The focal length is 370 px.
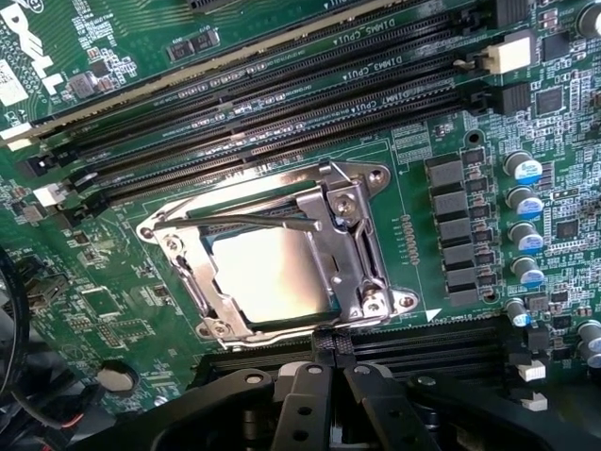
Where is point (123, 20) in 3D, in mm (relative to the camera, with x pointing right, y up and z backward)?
(-55, 63, -114)

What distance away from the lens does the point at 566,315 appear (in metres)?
0.145

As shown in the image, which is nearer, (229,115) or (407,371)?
(229,115)

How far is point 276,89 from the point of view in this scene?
0.380 feet

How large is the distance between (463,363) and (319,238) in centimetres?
8.9

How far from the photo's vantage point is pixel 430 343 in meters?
0.158

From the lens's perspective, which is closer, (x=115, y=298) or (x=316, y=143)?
(x=316, y=143)

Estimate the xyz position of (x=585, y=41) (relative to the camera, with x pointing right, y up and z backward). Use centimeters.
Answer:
(7.8, 5.0, -10.1)

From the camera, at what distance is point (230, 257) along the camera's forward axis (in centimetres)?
14.4

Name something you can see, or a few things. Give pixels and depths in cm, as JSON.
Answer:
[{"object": "thin retaining lever", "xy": [240, 221], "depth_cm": 13.8}, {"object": "chip", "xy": [268, 273], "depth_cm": 14.5}, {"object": "motherboard", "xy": [123, 301], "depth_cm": 17.6}]

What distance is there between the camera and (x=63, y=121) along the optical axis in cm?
11.0

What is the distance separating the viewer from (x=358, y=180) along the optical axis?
125mm

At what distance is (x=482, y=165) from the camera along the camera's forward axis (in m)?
0.121

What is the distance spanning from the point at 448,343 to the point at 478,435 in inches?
3.02

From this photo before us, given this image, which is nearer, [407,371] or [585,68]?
[585,68]

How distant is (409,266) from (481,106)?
0.066 meters

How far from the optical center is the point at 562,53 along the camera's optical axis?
0.102 metres

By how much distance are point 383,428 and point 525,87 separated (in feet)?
0.285
